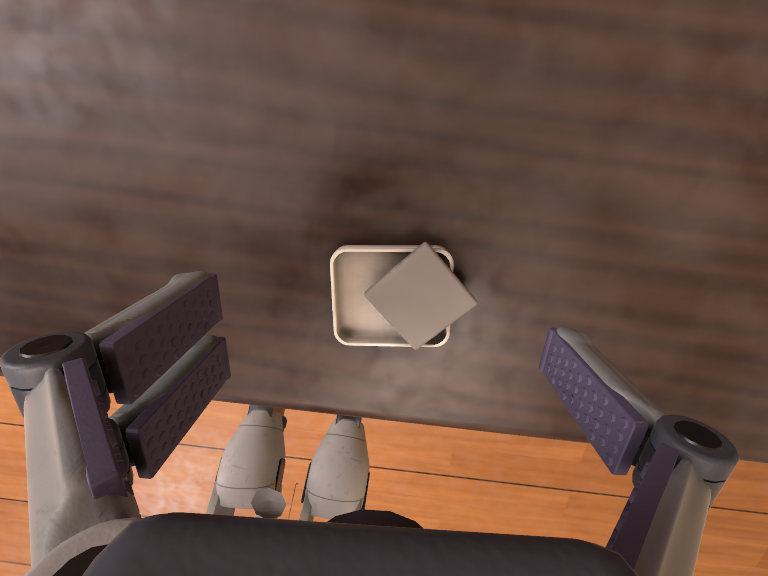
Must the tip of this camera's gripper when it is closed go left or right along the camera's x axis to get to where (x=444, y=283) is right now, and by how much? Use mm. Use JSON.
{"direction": "right", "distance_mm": 36}

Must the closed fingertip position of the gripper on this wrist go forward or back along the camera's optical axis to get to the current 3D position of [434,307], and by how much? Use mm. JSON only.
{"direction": "forward", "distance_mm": 78}

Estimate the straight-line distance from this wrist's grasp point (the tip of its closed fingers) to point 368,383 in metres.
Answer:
0.132

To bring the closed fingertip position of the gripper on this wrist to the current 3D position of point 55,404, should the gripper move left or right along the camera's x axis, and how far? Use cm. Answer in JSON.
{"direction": "left", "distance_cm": 5.8}

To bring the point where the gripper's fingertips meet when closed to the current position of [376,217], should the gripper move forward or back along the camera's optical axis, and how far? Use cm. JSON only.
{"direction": "forward", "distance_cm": 8.4}

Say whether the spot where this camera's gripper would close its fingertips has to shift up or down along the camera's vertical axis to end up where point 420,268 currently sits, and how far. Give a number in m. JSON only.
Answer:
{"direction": "up", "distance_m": 0.030}

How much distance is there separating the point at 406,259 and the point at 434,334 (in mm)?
51

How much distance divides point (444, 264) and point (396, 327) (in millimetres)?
49

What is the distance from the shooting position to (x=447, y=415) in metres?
0.257

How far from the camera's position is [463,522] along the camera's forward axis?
4.328ft

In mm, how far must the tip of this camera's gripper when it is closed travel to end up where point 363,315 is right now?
103

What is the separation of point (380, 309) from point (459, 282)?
0.050m

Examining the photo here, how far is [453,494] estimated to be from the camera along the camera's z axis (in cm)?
128.0

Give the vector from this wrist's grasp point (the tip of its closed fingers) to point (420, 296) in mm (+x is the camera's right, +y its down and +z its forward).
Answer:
(22, -14, 76)

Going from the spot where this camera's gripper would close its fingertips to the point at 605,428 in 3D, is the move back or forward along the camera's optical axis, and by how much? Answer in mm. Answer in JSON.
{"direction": "back", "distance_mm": 39}

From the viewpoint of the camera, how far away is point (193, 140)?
20.8 centimetres

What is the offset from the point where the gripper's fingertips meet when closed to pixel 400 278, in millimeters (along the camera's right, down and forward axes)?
(10, -24, 74)

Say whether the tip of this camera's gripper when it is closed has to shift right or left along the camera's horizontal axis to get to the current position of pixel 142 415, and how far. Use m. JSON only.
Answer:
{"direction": "left", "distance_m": 0.066}

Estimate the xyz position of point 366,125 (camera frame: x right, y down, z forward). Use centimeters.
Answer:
(-1.0, -9.4, 20.0)

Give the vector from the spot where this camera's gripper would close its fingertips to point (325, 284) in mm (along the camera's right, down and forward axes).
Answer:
(-39, -21, 100)
